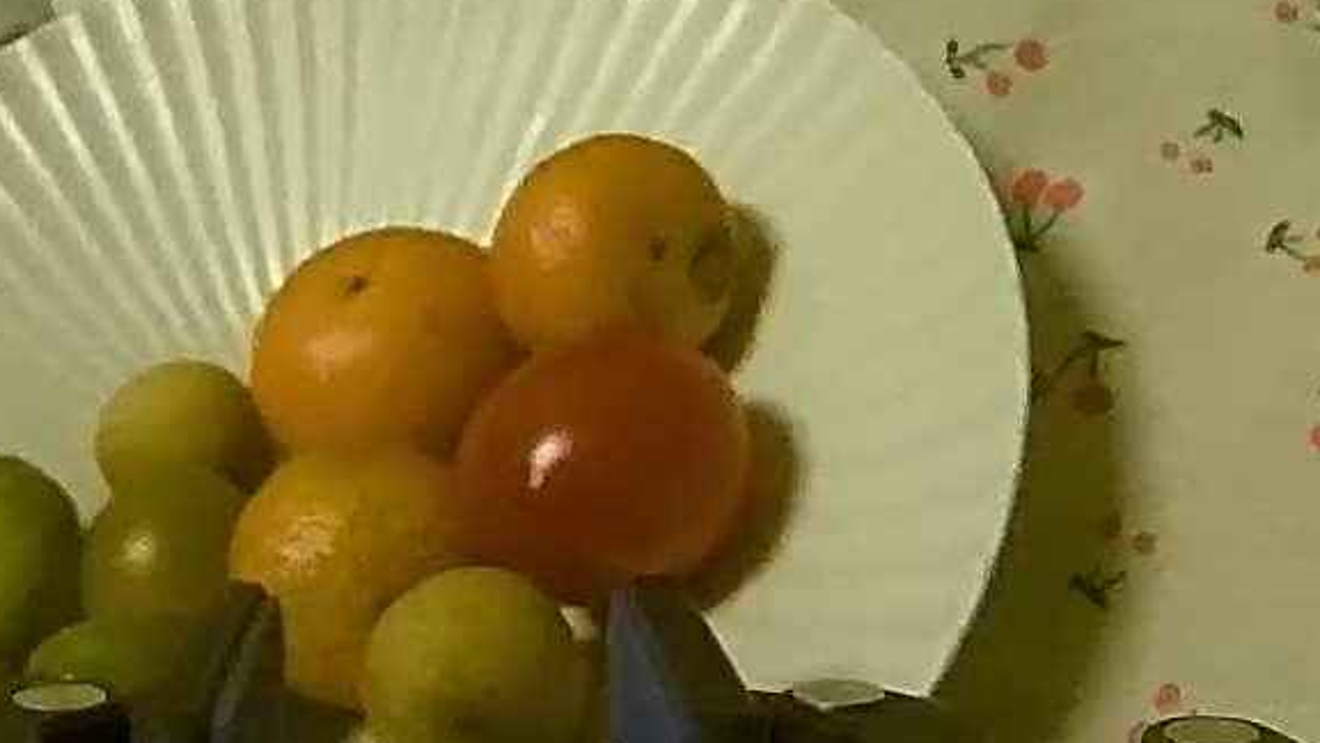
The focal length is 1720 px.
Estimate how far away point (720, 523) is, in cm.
19.9
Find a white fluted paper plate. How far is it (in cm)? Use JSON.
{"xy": [95, 205], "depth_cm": 29.1}
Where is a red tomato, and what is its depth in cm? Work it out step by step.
Position in the image: (603, 464)
Edges: (454, 515), (746, 420)
Apparent span = √((746 - 454)² + (515 - 420)²) = 307 px
Physical span ≈ 3.7 cm
Depth = focal length · physical span / apparent span = 1720 · 3.7 / 307 = 20.7 cm
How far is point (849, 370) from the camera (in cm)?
21.6
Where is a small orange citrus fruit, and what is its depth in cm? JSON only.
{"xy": [335, 535], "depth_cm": 21.0}
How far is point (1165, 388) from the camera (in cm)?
22.6
